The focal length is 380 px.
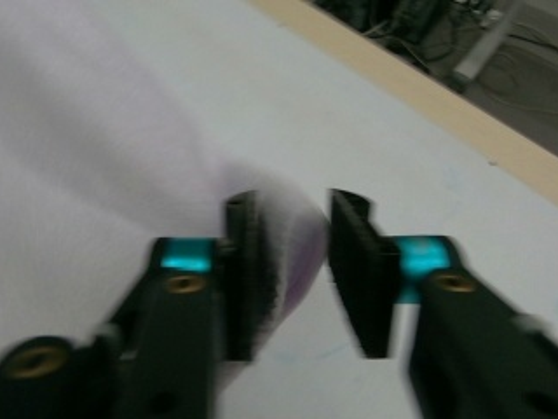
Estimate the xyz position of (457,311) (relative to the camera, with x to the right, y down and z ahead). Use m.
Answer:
(0.029, 0.017, 0.063)

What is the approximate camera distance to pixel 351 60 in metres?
0.331

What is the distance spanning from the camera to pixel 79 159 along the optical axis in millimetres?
213

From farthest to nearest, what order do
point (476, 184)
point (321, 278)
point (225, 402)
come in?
point (476, 184) > point (321, 278) > point (225, 402)

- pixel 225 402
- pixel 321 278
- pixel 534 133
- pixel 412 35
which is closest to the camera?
pixel 225 402

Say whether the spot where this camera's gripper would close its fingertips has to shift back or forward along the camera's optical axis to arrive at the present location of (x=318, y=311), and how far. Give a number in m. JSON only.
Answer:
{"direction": "forward", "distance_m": 0.076}

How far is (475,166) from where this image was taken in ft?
0.864

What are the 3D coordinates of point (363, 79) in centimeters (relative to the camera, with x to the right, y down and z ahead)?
(6.5, -10.1, 29.8)

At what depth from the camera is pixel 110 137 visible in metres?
0.226

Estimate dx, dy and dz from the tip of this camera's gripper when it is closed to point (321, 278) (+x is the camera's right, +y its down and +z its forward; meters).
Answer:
(0.021, 0.029, 0.087)

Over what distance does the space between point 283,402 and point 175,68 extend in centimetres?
22.7

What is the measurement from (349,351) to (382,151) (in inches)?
5.33

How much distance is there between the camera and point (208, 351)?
2.08 inches

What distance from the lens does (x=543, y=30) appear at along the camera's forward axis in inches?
67.78

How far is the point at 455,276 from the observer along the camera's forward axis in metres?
0.072

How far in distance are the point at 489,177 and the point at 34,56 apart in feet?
1.064

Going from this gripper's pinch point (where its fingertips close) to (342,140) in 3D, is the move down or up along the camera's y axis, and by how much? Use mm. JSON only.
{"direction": "up", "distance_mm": 52}

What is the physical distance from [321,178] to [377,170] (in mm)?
39

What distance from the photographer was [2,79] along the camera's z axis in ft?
0.783

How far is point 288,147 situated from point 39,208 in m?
0.149

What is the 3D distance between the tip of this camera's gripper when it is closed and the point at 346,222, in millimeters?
24

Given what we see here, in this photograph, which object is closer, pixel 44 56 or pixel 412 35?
pixel 44 56

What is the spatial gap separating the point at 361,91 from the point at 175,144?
14.7cm

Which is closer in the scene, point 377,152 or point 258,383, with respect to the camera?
point 258,383

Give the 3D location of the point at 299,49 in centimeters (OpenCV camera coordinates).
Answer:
(1.6, -12.9, 30.7)

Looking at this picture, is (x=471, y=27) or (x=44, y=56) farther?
(x=471, y=27)

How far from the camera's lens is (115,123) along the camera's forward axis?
0.764ft
